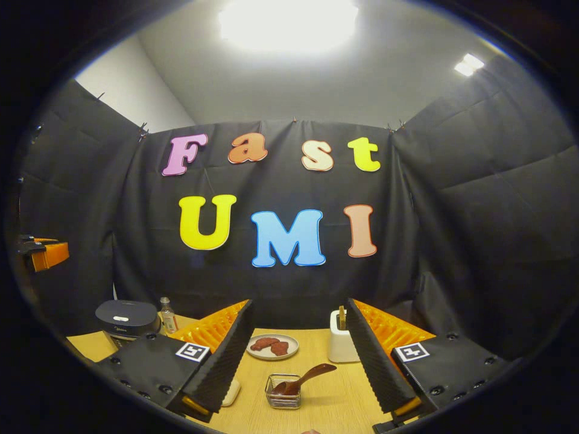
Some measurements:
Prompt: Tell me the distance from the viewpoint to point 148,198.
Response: about 0.947 m

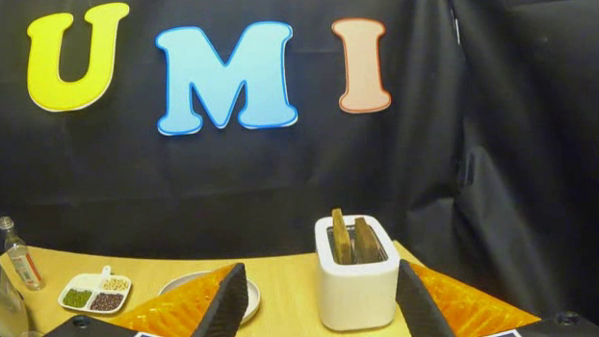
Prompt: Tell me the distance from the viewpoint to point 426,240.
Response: about 0.864 m

